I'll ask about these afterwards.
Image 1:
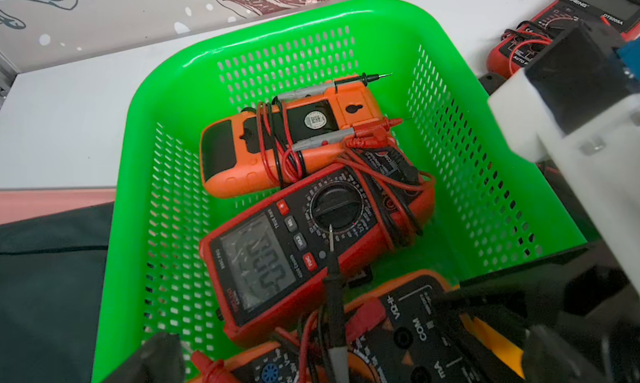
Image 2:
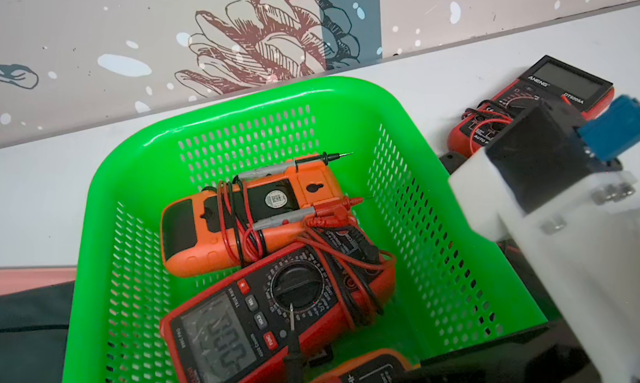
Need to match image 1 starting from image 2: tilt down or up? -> Down.
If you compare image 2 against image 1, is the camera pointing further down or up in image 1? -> Down.
